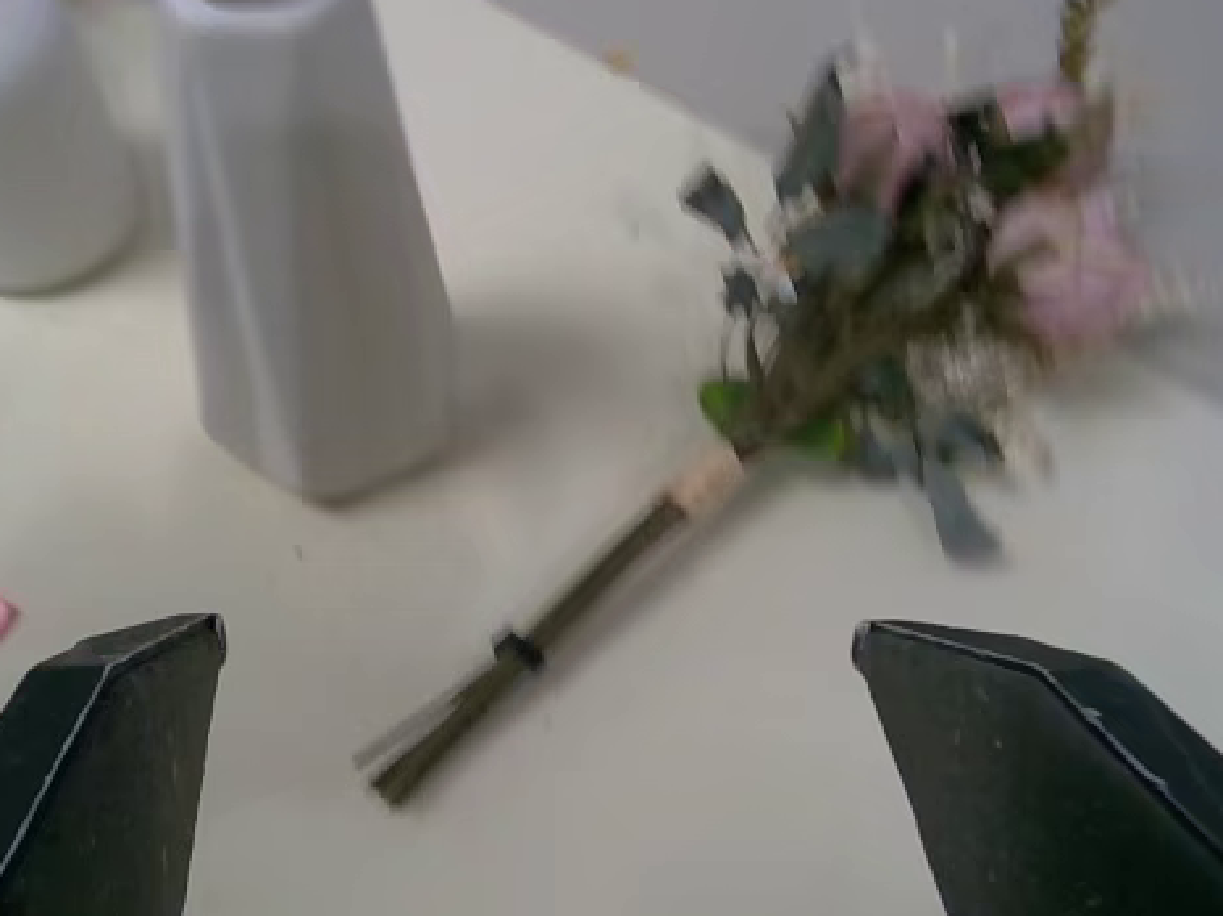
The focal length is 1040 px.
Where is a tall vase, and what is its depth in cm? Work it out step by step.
Location: (322, 319)
Edges: (178, 219), (416, 188)
Apparent size = sqrt((416 - 178)**2 + (219 - 188)**2) = 240 px
Physical size ~ 5.9 cm
Distance from the camera = focal length * physical size / apparent size = 1040 * 5.9 / 240 = 25.6 cm
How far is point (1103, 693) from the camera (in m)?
0.073
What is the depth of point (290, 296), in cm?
25.7
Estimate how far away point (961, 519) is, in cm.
30.7
